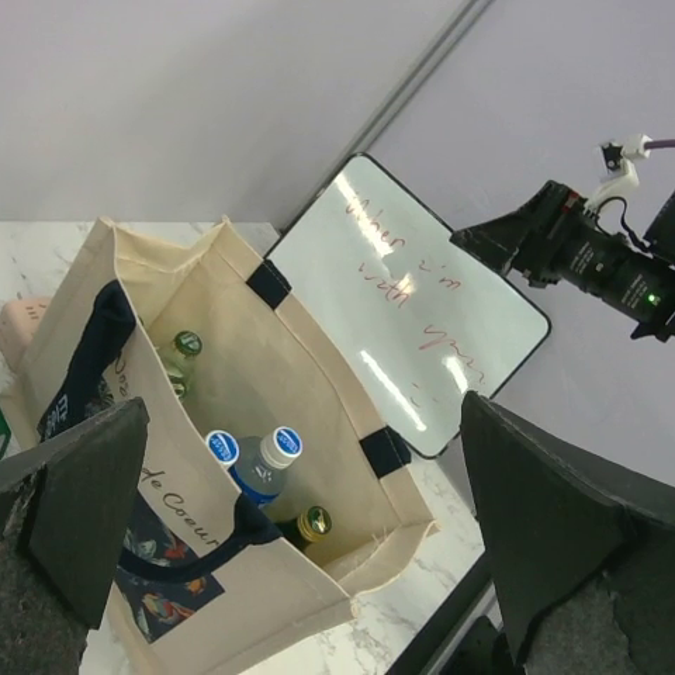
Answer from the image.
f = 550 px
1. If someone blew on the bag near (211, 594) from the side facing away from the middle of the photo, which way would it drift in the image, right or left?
Right
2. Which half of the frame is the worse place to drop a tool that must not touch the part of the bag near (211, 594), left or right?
Left
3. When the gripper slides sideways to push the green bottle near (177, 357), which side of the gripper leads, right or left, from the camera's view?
Left
